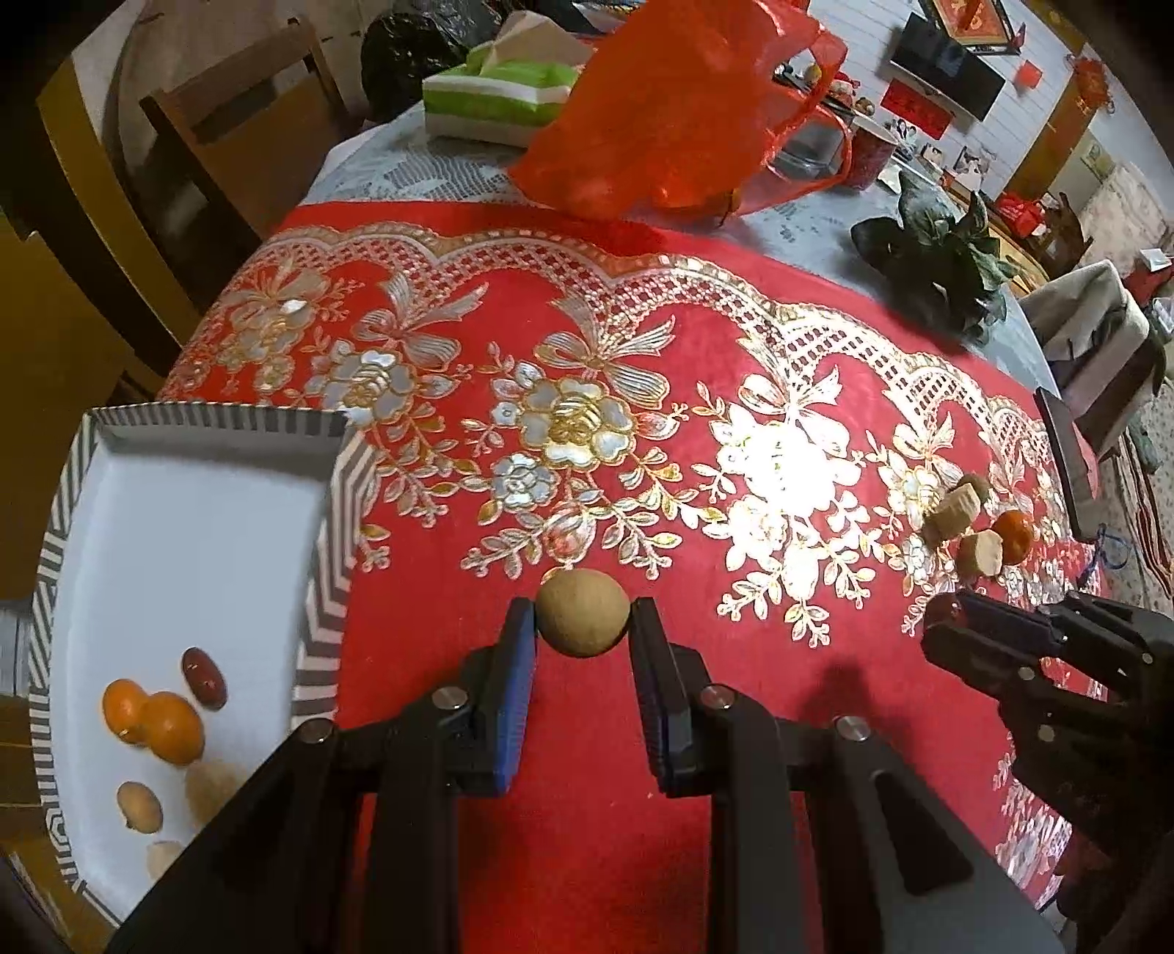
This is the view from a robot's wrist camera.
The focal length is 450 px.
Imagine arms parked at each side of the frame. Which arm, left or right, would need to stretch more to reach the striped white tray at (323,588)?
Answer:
Right
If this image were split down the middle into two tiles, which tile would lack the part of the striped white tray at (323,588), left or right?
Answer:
Right
